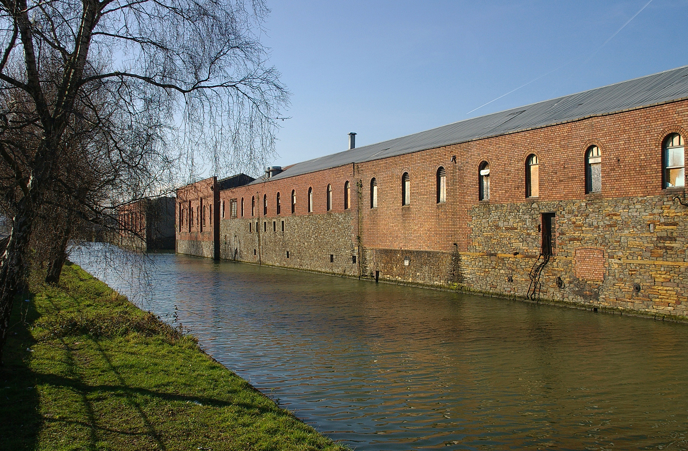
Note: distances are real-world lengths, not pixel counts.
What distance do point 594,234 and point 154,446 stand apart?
12.8m

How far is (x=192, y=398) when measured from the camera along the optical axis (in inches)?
218

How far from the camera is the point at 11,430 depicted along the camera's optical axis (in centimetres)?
443

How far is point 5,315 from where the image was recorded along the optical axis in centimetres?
586

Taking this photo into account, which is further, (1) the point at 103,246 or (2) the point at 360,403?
(1) the point at 103,246

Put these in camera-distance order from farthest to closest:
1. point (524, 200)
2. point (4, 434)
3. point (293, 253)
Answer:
point (293, 253)
point (524, 200)
point (4, 434)

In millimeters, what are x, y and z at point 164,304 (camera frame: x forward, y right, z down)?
(14914, -5406, 2373)

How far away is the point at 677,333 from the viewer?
34.0 feet

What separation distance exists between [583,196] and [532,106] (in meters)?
6.98

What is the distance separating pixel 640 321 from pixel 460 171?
8.05 metres

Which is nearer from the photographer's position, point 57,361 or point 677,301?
point 57,361

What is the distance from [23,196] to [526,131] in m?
13.9

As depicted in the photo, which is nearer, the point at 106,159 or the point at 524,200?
the point at 106,159

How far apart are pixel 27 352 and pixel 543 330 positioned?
9665 mm

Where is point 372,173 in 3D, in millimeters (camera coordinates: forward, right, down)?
(23156, 1354, -2420)

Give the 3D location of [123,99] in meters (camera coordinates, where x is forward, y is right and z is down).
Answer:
(5.98, -2.67, -1.53)

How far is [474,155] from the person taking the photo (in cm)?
1753

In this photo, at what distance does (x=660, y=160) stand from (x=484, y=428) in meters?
9.89

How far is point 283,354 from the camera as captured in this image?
868 centimetres

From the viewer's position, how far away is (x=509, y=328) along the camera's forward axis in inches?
436

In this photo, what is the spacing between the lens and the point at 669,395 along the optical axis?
6512 millimetres

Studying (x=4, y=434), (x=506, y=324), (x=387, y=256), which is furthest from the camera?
(x=387, y=256)

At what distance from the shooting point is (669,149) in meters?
12.1
